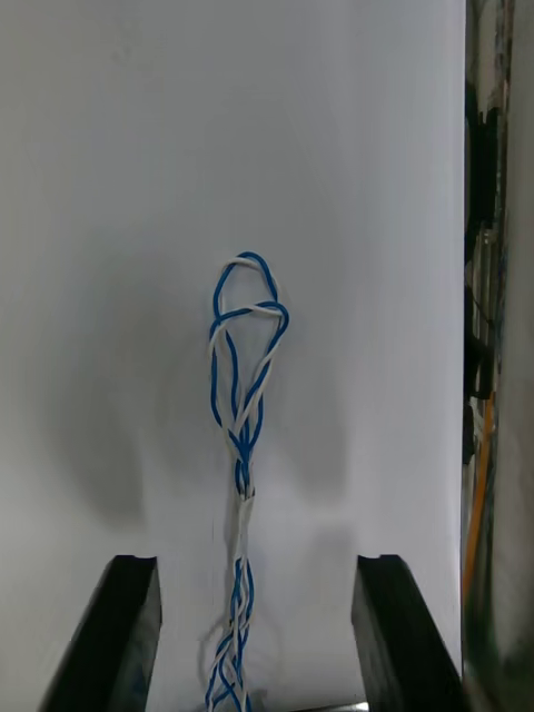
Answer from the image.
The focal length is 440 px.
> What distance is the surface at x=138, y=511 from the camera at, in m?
0.12 metres
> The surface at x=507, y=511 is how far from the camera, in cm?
11 centimetres
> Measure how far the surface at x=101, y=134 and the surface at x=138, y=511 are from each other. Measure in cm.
9 centimetres
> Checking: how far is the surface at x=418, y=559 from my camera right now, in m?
0.13 metres
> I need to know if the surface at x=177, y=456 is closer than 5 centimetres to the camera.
No
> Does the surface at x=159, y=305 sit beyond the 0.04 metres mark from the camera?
Yes
